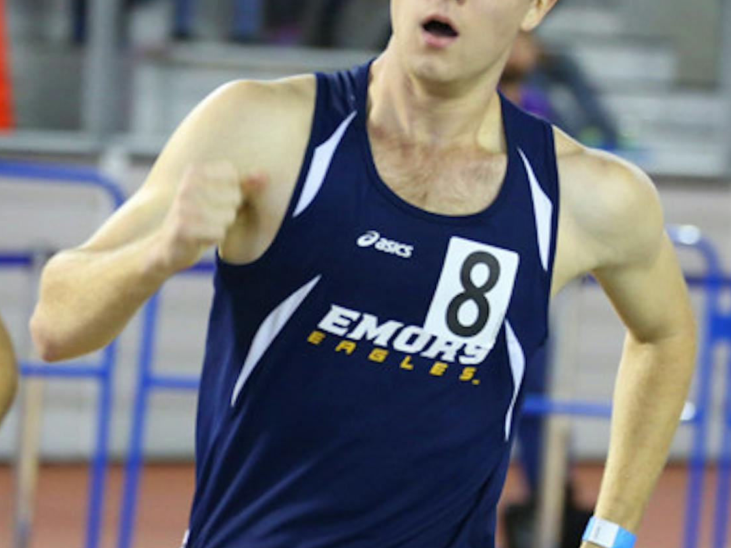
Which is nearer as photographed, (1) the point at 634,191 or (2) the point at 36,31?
(1) the point at 634,191

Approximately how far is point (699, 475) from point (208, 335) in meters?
9.06

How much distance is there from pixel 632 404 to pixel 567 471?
8.27 m

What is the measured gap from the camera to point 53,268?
6134 mm

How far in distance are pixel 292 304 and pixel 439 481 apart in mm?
496

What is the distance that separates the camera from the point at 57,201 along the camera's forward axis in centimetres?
2002

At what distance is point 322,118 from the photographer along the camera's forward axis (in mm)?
6737

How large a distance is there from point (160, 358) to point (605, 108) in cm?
277

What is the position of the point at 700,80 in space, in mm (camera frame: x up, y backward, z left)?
(1075, -21259, -1861)

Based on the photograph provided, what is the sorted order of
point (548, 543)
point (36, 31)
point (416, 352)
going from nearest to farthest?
point (416, 352)
point (548, 543)
point (36, 31)

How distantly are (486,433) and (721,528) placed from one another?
898cm

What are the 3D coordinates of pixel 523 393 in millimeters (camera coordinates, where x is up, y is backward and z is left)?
(-226, -7269, -300)

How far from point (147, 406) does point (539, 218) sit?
13859mm

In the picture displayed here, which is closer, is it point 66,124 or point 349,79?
point 349,79

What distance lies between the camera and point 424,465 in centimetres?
675

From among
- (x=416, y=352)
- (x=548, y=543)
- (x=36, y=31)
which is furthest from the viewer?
(x=36, y=31)

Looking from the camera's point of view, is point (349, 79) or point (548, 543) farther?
point (548, 543)

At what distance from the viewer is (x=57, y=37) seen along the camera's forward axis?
755 inches

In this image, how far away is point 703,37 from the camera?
2118 cm

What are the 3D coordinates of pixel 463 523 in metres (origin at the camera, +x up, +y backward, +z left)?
(-0.46, -6.98, -0.18)

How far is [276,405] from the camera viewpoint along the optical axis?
662 centimetres

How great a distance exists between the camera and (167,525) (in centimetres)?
1797

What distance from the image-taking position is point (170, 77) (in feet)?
64.1
